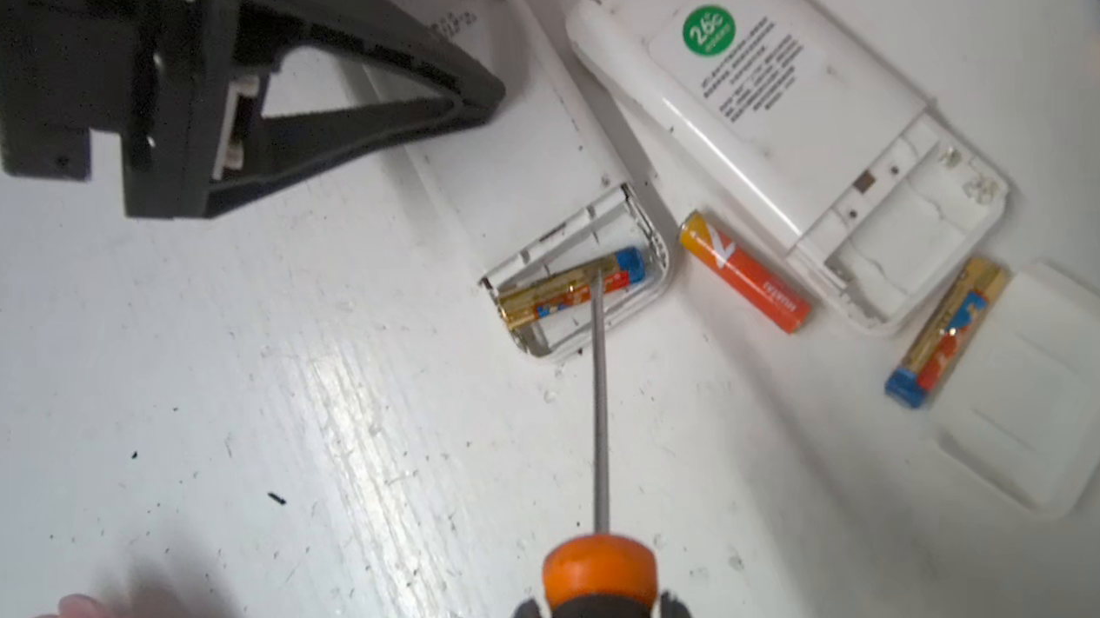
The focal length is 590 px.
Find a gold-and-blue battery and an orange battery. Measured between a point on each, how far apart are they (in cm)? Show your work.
Gold-and-blue battery: at (945, 334), depth ≈ 15.5 cm
Orange battery: at (745, 271), depth ≈ 16.4 cm
Offset in the image plane ≈ 5.3 cm
Depth offset = 16.4 - 15.5 = 0.9 cm
Total distance = √(offset in the image plane² + depth offset²) = √(5.3² + 0.9²) = 5.4 cm
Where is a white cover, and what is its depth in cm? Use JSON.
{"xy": [1045, 388], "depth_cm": 15.6}
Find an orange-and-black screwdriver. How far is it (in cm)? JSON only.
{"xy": [597, 568], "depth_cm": 8.5}
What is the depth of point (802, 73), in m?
0.161
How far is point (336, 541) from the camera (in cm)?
17.8
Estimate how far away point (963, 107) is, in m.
0.173
